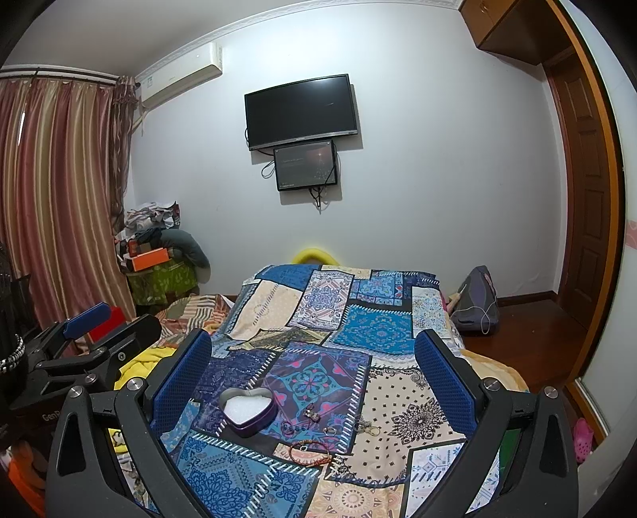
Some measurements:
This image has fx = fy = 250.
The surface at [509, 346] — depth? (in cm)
Around 107 cm.
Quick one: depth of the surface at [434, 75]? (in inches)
Its depth is about 45 in.
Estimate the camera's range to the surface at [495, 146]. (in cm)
Looks like 120 cm.
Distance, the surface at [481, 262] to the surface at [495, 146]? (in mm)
Close to 846 mm.
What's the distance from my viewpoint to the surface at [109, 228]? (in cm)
Roughly 150 cm.
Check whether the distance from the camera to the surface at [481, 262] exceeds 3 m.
No
